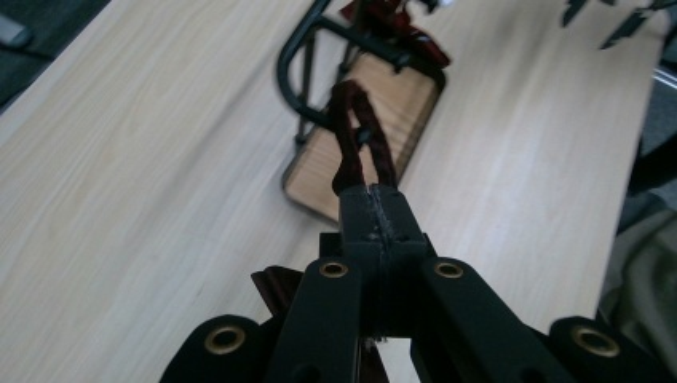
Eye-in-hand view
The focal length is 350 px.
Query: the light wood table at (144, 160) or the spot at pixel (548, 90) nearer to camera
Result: the light wood table at (144, 160)
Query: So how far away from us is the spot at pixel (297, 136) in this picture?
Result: approximately 0.319m
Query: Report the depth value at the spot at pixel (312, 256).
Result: approximately 0.325m
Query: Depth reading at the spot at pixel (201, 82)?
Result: approximately 0.364m
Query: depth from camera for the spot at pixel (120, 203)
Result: approximately 0.321m
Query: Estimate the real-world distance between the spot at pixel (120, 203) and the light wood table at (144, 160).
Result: approximately 0.046m
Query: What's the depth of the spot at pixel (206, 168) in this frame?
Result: approximately 0.338m
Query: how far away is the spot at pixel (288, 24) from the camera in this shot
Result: approximately 0.396m
